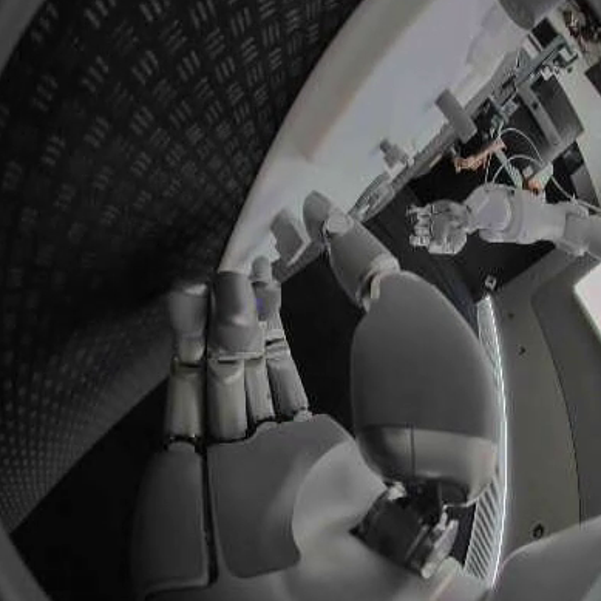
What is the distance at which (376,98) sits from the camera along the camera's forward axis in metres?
0.07

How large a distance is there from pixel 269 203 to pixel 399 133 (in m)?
0.11

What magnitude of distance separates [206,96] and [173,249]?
61mm

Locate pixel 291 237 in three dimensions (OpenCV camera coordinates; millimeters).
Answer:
(-6, -33, 132)

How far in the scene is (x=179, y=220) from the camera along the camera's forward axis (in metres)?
0.08

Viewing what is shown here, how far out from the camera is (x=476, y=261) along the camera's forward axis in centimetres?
222.9

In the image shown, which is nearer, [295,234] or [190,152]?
[190,152]

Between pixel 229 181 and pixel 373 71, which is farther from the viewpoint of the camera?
pixel 229 181

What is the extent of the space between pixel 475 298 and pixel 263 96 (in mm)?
3383

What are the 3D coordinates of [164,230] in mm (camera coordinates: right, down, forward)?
(-58, -24, 76)

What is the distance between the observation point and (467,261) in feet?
7.54

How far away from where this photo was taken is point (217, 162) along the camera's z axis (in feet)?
0.24

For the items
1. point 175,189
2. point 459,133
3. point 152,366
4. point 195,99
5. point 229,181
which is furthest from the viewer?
point 152,366

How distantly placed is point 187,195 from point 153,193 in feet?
0.05

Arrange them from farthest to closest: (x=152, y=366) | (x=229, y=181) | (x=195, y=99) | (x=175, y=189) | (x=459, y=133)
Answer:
(x=152, y=366) > (x=459, y=133) > (x=229, y=181) > (x=175, y=189) > (x=195, y=99)

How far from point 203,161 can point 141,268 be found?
4.8cm

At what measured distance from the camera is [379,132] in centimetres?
10.3

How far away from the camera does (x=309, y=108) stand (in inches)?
2.80

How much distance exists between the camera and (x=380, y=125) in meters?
0.10

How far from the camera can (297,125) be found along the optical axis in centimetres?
7.7

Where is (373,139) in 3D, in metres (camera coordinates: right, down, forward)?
(0.044, -0.079, 0.107)

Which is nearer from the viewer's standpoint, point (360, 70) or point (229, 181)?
point (360, 70)
